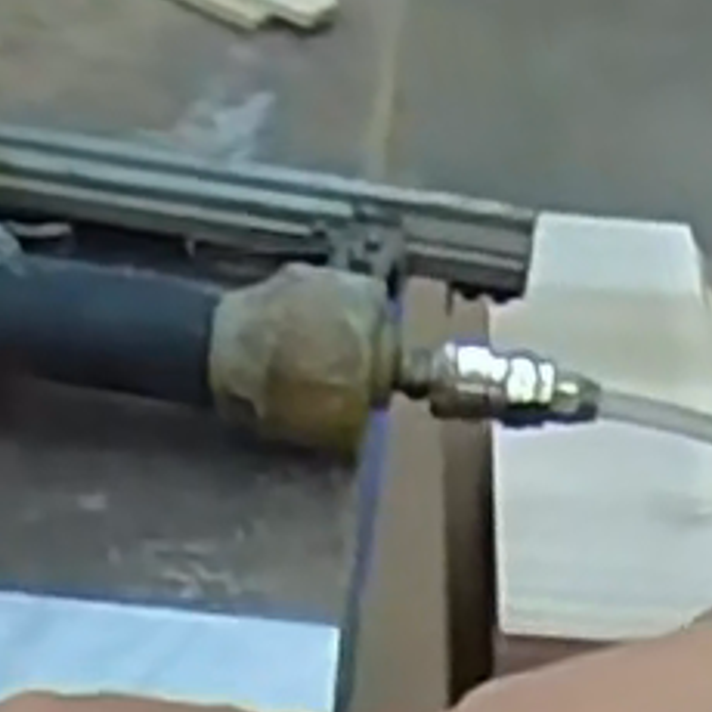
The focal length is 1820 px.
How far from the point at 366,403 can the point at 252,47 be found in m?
0.256

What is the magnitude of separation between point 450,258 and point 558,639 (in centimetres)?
15.6

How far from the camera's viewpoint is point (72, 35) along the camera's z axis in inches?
28.49

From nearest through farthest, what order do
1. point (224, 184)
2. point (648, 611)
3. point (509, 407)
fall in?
point (509, 407), point (224, 184), point (648, 611)

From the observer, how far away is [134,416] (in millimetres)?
530

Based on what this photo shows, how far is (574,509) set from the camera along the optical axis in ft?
2.337

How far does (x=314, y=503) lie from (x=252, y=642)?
0.227 ft

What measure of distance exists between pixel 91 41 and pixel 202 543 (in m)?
0.278

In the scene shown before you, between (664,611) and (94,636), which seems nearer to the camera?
(94,636)

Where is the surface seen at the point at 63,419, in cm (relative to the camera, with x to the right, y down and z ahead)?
(-8.5, 1.9, 53.1)

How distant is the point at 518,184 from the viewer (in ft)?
5.925

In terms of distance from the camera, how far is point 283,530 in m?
0.513

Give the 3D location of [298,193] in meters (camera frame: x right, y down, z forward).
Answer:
(-0.019, -0.053, 0.598)

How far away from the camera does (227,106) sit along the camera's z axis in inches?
27.16

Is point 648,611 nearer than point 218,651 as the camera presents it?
No

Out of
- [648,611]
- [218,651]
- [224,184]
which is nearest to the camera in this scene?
[218,651]

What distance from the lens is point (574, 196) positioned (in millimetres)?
1871

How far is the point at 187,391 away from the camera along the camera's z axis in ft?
1.723

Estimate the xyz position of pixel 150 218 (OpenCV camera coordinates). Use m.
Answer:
(-0.067, -0.045, 0.597)

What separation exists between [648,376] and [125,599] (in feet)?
1.207

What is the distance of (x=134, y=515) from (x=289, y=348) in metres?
0.065

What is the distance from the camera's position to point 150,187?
0.600 metres

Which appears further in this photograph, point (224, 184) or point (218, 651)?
point (224, 184)
